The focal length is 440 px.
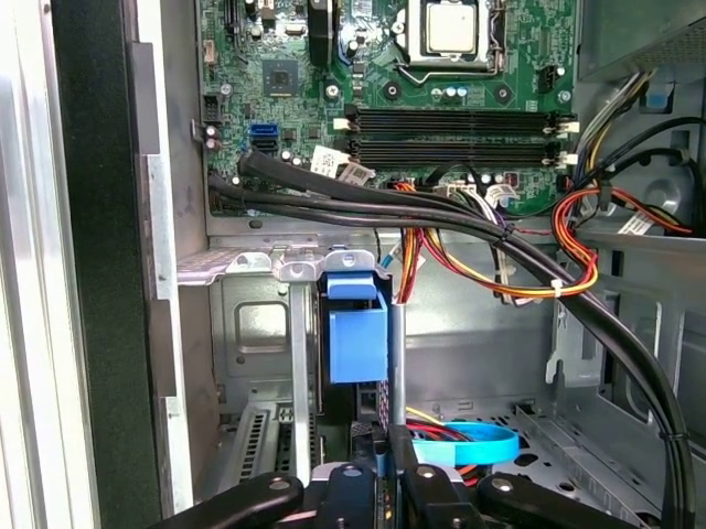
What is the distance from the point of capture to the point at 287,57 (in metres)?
0.274

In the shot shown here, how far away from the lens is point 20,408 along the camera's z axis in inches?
5.12

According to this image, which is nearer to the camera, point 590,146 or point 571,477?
point 571,477

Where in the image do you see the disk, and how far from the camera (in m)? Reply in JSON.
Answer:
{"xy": [357, 342], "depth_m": 0.155}

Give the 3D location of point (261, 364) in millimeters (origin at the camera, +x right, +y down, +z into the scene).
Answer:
(-65, 67, 311)

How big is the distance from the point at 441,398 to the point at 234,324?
164 millimetres

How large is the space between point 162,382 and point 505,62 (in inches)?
11.08

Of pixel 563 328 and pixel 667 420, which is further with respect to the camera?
pixel 563 328

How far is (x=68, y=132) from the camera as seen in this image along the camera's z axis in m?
0.122

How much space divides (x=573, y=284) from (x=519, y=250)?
33 mm

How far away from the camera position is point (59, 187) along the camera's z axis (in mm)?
125

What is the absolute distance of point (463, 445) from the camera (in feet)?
0.520

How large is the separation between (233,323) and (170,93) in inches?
6.06

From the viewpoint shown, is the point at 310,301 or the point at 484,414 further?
the point at 484,414

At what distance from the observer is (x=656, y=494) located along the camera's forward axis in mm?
230

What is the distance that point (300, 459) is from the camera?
16.2cm

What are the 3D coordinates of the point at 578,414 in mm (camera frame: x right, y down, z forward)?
(158, 102, 303)

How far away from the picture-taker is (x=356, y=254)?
5.94 inches
